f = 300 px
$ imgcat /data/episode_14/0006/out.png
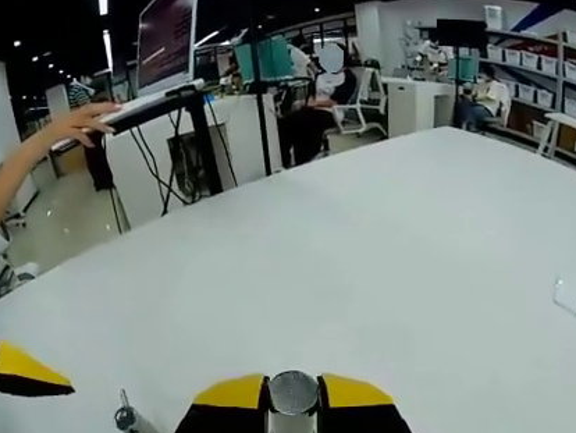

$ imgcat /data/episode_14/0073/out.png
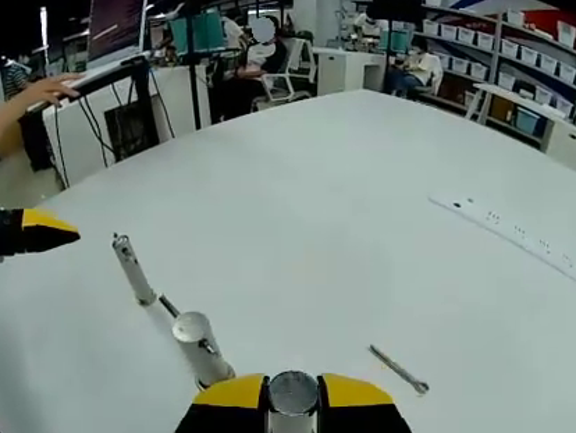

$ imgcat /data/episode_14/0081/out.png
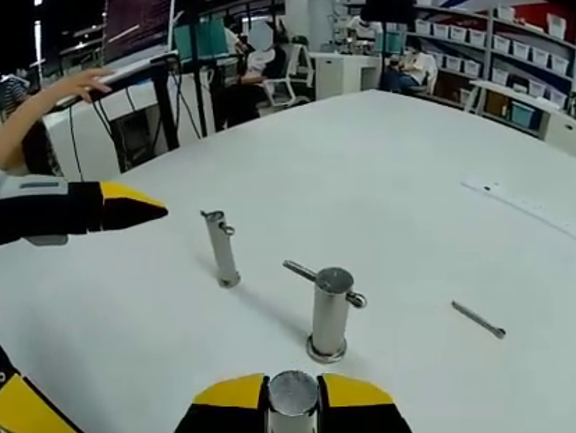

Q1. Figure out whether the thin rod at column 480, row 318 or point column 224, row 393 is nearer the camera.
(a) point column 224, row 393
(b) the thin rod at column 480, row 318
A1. (a) point column 224, row 393

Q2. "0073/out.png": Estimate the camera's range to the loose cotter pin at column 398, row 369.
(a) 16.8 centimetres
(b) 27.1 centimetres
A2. (a) 16.8 centimetres

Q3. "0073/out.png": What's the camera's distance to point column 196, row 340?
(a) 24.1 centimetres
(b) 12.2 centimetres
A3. (b) 12.2 centimetres

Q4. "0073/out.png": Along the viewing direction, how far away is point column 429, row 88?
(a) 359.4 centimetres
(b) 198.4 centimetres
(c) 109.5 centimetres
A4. (a) 359.4 centimetres

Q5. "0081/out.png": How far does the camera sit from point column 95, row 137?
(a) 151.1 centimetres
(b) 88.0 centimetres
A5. (a) 151.1 centimetres

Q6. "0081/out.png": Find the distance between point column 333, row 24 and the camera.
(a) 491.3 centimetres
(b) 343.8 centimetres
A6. (a) 491.3 centimetres

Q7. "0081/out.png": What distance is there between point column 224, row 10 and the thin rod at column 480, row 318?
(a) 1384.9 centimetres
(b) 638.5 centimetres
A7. (b) 638.5 centimetres

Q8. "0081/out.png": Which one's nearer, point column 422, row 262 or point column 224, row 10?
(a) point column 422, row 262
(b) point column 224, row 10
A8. (a) point column 422, row 262

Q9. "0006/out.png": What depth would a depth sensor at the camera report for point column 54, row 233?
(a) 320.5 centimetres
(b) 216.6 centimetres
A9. (b) 216.6 centimetres

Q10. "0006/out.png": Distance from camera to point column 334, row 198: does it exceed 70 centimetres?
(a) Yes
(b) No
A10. (b) No

